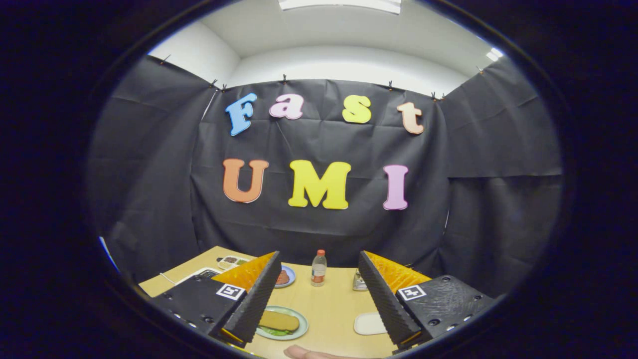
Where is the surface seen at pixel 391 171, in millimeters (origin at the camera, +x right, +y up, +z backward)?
(428, 84, -952)

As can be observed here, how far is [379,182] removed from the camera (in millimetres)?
955

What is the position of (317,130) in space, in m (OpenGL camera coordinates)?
(-0.042, 0.383, -0.976)

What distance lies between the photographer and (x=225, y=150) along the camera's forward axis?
37.78 inches

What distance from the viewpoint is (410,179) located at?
0.936m

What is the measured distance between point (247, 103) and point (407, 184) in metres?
1.314

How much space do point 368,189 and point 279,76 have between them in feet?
4.014

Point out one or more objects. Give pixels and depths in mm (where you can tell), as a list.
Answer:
- bottle (319,268): 579 mm
- plate (304,326)

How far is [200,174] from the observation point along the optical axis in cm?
87.8

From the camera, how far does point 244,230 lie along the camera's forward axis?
0.926m

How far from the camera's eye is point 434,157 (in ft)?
3.026

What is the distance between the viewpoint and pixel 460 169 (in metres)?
0.762

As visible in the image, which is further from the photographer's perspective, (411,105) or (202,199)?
(411,105)

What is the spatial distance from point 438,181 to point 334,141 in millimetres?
783

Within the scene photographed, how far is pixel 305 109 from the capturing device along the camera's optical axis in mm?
981

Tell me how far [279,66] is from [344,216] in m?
1.505
